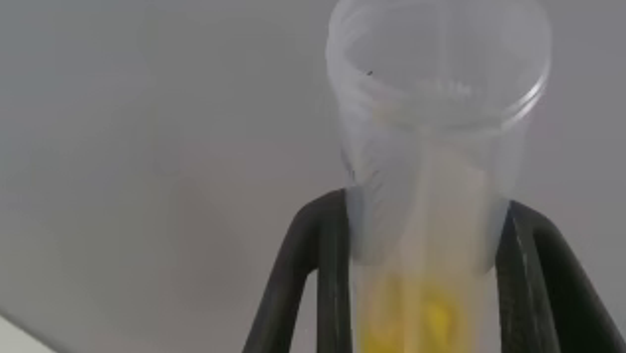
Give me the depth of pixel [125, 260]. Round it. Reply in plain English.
Its depth is about 33 centimetres.
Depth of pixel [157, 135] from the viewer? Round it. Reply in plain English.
About 31 centimetres from the camera.
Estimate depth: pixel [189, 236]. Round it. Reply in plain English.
About 32 centimetres.
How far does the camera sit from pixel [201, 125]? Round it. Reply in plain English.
Approximately 30 centimetres.
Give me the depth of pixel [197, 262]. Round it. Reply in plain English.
I'd say 32 centimetres.
